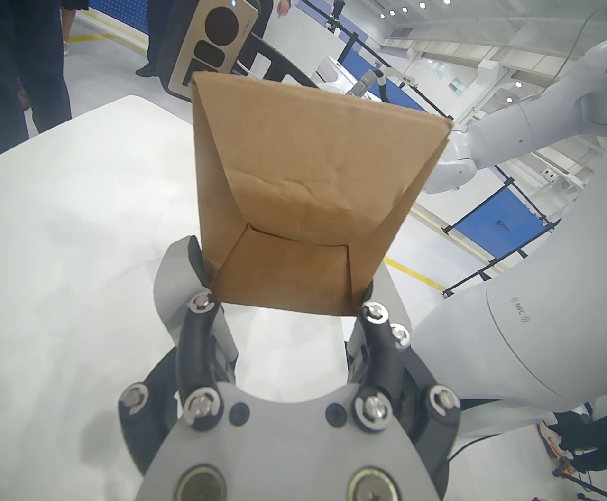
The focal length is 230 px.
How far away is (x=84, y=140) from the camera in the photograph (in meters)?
0.37

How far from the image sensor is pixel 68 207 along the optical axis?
0.943ft

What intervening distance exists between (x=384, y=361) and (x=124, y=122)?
0.62 metres

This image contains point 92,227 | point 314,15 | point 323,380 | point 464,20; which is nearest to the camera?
point 92,227

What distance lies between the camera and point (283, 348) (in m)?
0.34

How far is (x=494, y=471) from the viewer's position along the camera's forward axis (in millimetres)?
1335

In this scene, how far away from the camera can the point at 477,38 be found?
3626 mm

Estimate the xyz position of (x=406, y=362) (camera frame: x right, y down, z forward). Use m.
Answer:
(0.040, 0.037, 0.077)

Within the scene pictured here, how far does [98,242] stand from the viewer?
284mm

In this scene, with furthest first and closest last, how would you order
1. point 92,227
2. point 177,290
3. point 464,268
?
point 464,268 > point 92,227 > point 177,290

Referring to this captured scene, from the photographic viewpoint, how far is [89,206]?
0.31m

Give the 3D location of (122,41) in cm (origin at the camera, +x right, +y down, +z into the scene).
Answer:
(-172.8, -220.1, 211.2)

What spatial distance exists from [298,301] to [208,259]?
1.82 inches

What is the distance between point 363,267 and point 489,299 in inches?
15.04

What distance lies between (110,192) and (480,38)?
6.18 metres

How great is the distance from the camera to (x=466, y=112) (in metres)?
3.80

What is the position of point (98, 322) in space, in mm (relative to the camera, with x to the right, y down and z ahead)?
(-206, 73, 233)

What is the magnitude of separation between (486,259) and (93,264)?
4752 mm

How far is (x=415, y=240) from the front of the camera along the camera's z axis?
2.69 m

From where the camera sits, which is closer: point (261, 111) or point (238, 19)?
point (261, 111)

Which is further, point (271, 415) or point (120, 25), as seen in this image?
point (120, 25)

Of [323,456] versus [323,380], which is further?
[323,380]

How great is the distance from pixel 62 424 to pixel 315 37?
9.843 ft
